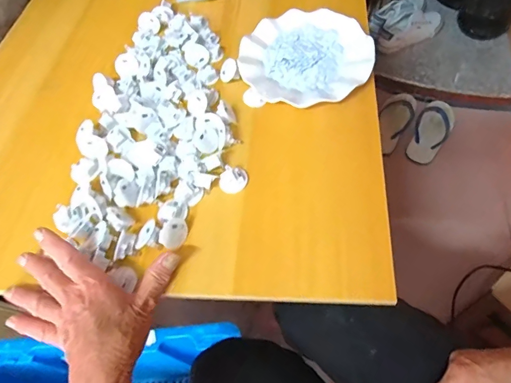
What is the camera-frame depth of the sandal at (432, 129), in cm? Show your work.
Opposite edges: (440, 101), (421, 165)
Actual span across the line of sight ≈ 19.3 cm
Span in pixels = √((440 − 421)² + (165 − 101)²) = 67 px
Focal length ≈ 390 px
Distance from the camera = focal length × actual span ÷ span in pixels = 390 × 19.3 ÷ 67 = 112.3 cm
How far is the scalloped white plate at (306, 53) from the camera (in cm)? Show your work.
Opposite edges: (236, 59), (375, 58)
Actual span across the line of sight ≈ 19.4 cm
Span in pixels = √((375 − 236)² + (59 − 58)²) = 139 px
Distance from the camera = focal length × actual span ÷ span in pixels = 390 × 19.4 ÷ 139 = 54.4 cm
